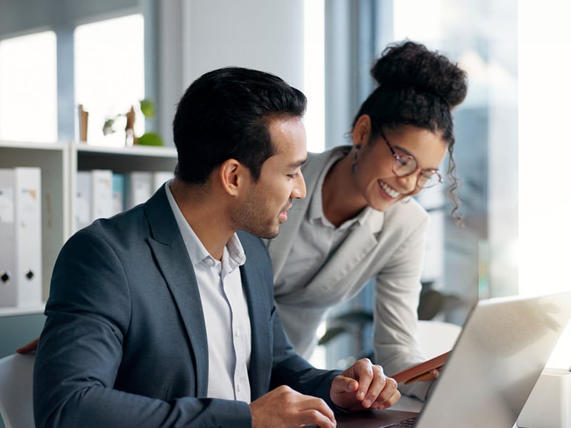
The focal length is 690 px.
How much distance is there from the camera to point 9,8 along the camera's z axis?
9.68ft

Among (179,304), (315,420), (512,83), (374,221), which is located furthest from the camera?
(512,83)

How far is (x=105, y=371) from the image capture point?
1125mm

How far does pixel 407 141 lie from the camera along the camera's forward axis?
1797mm

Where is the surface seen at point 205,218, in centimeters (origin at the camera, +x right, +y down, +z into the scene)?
(-16, 1, 142)

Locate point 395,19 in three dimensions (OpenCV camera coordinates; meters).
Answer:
(0.54, -0.96, 3.42)

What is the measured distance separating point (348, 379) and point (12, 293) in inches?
56.0

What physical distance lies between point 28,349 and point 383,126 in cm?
104

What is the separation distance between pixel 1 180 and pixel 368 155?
1.23 m

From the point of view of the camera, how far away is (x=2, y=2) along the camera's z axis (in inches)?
115

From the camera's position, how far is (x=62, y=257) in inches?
48.4

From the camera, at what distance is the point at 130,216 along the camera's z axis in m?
1.35

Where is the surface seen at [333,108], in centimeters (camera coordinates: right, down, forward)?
(26, -56, 369)

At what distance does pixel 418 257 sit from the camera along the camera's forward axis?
2.04m

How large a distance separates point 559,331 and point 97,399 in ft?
2.56

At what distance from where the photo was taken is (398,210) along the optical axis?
6.63ft

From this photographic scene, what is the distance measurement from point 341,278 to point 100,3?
6.42ft

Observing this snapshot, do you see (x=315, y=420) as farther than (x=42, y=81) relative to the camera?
No

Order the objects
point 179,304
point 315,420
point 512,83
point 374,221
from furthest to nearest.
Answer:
point 512,83
point 374,221
point 179,304
point 315,420

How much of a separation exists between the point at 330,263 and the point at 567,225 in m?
1.17

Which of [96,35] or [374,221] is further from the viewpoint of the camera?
[96,35]

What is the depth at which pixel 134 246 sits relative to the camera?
129 cm

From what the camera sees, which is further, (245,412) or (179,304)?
(179,304)
